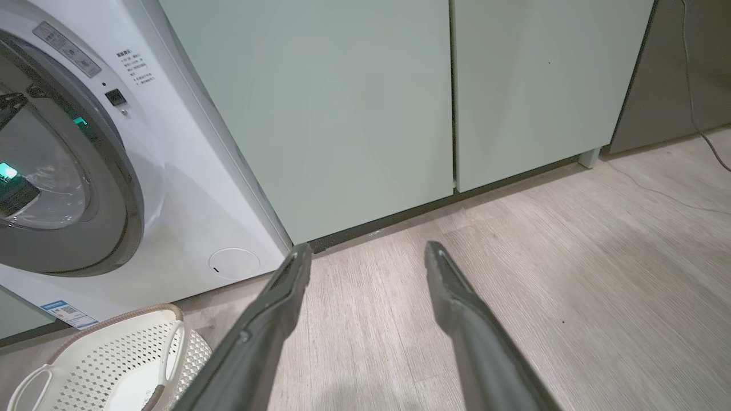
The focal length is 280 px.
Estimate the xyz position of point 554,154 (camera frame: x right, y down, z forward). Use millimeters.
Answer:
(485, -136, 709)

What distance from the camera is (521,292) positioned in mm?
561

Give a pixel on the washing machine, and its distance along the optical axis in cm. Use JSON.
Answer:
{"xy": [188, 189], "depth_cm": 52.7}

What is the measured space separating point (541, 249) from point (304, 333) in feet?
1.83

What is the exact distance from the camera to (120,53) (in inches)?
14.82

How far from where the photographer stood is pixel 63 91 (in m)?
0.37

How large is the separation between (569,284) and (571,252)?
0.299ft

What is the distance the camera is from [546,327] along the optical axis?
499 millimetres

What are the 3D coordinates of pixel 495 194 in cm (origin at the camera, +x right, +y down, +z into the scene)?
(37.0, -3.4, 79.8)

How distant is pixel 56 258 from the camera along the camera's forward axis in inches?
20.26

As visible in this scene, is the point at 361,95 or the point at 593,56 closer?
the point at 361,95

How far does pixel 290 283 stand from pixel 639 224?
842mm

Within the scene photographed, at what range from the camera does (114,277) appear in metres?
0.62

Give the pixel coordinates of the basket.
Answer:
[114, 315]

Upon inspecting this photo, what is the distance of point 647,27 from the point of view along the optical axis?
0.56 meters

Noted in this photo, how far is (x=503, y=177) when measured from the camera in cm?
71.5

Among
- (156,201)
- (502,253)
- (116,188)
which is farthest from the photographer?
(502,253)

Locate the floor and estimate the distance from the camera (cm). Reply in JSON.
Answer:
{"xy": [571, 257], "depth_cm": 59.4}

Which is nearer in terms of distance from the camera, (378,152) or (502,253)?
(378,152)

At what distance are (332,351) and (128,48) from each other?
60.6 cm
